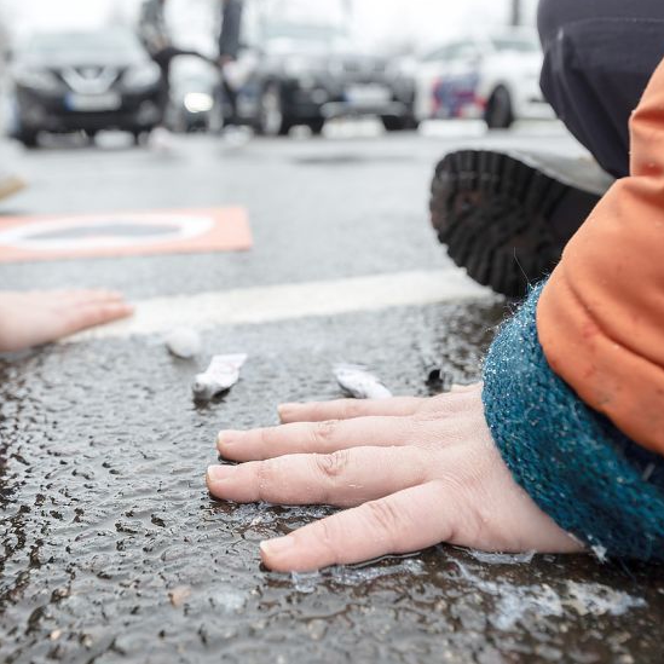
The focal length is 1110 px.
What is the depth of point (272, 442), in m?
0.60
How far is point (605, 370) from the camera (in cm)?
47.8
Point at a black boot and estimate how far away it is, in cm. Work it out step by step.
Location: (511, 213)
Edges: (436, 230), (607, 189)
Apparent size = √((607 − 436)² + (230 − 189)²) = 176 px
Actual size ≈ 13.3 cm
Depth = focal length × actual size ÷ apparent size = 1110 × 13.3 ÷ 176 = 83.9 cm
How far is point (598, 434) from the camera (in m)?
0.49
